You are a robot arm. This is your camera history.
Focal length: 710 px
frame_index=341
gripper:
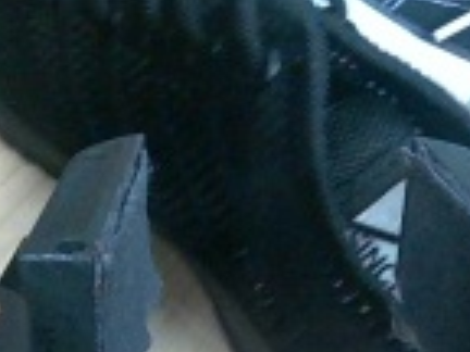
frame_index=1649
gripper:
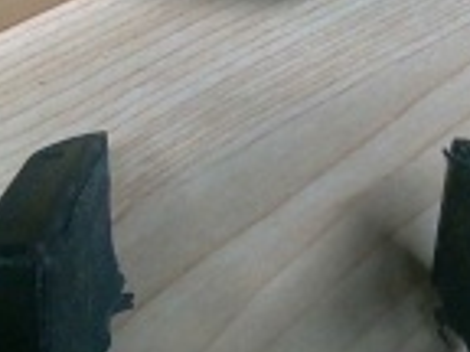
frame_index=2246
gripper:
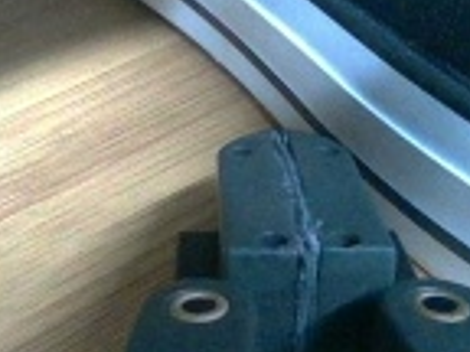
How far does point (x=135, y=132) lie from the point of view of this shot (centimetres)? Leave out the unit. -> 12.5
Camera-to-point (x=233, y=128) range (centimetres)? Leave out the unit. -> 12.8
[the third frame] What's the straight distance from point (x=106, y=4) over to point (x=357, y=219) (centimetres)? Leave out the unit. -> 8.6
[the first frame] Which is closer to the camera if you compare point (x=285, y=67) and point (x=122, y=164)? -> point (x=122, y=164)
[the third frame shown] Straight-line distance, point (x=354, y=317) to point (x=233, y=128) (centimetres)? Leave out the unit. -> 5.7
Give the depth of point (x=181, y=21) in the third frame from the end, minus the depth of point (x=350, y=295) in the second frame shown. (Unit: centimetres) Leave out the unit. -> 4.1
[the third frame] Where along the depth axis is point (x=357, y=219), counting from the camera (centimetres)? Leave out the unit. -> 8.1
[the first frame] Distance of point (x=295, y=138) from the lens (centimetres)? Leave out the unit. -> 13.5
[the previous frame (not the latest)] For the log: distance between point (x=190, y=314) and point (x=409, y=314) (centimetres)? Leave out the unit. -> 3.3
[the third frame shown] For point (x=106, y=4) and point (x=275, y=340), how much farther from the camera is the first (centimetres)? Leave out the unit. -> 6.5
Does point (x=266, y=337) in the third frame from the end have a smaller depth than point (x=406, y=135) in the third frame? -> No
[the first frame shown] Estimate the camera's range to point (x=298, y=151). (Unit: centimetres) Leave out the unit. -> 13.5
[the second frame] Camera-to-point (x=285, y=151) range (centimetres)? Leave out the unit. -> 12.0
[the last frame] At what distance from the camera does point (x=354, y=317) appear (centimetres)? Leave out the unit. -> 7.8
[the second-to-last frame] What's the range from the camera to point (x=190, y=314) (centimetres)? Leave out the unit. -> 10.6
